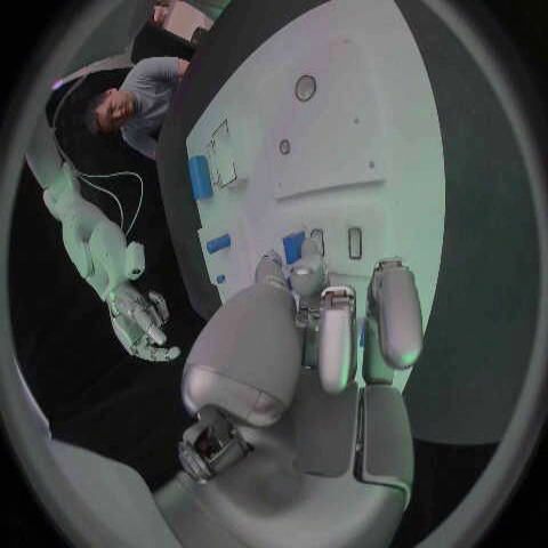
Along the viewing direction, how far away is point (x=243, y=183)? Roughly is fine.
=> Its depth is about 186 mm.
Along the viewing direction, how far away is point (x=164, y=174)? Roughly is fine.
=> Its depth is about 340 mm.
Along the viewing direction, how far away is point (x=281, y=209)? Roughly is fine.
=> Its depth is about 164 mm.
